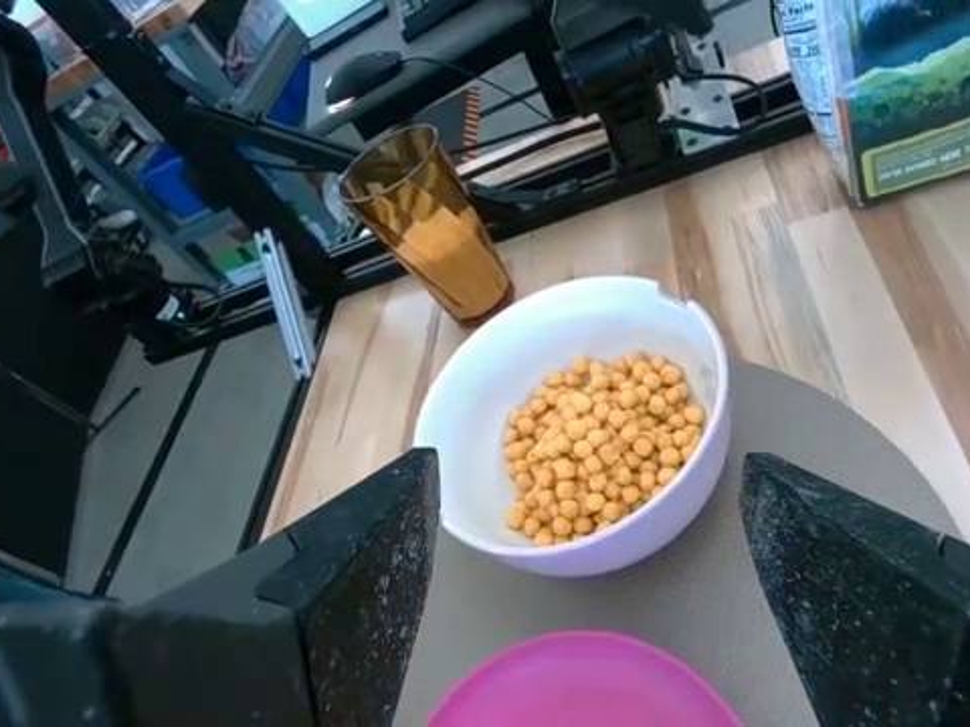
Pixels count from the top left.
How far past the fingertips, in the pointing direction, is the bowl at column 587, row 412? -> 27.0cm forward.
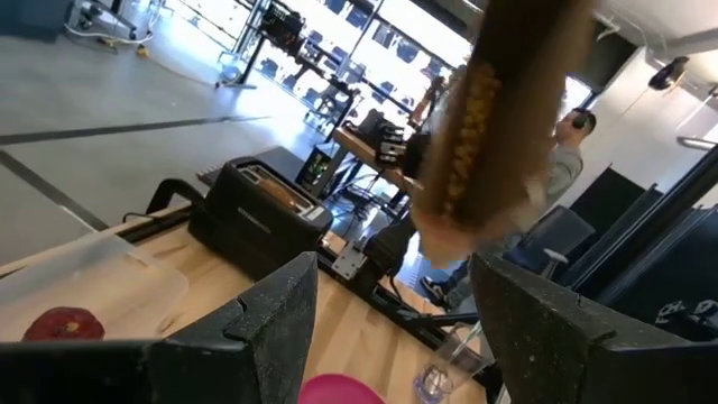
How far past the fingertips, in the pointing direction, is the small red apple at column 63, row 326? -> 18.9cm forward.
